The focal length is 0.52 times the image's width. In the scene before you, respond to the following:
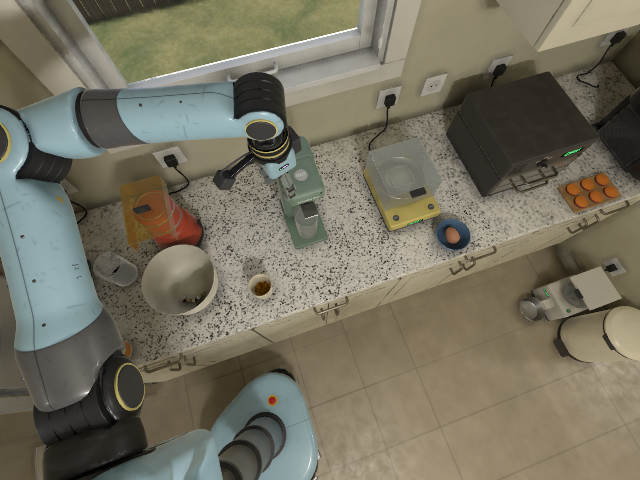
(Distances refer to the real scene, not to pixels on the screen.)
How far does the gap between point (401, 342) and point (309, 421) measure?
2.220 ft

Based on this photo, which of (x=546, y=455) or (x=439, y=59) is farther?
(x=546, y=455)

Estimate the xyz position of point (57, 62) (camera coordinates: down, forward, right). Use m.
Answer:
(-0.386, 0.745, -0.571)

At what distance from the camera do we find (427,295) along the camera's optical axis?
6.684ft

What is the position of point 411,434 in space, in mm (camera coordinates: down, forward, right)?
(1008, 1776, 474)

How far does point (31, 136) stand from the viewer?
0.411 m

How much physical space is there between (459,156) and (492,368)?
1.257 metres

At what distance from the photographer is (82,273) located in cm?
45.3

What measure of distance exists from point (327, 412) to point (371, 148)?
136.5 centimetres

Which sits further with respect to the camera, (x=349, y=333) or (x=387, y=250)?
(x=349, y=333)

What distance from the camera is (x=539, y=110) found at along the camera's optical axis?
3.680ft

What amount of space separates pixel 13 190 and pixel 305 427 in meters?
1.497

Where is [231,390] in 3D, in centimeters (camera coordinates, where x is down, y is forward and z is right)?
(81.2, 185.0, -47.8)

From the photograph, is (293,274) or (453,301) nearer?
(293,274)

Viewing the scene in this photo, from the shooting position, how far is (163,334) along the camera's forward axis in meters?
1.074

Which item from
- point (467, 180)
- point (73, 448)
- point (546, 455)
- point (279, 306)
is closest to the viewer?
point (73, 448)

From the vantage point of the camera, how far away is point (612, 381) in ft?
6.131

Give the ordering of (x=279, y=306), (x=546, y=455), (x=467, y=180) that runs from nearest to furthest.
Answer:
1. (x=279, y=306)
2. (x=467, y=180)
3. (x=546, y=455)

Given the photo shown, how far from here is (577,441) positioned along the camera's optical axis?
1766 mm

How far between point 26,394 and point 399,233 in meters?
1.254

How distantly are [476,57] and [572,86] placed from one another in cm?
56.2

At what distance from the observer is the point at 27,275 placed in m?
0.412

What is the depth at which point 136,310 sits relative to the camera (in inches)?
43.32
